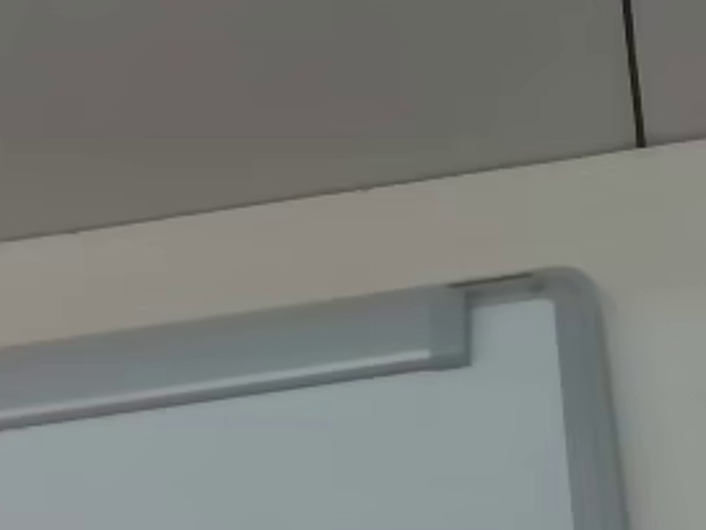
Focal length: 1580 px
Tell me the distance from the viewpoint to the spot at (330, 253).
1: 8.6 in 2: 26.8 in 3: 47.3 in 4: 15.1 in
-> 2
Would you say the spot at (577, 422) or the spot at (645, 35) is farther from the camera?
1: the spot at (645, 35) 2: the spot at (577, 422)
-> 1
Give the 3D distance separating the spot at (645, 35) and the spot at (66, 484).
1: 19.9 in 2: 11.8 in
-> 2
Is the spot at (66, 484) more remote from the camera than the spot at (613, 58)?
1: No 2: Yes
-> 1
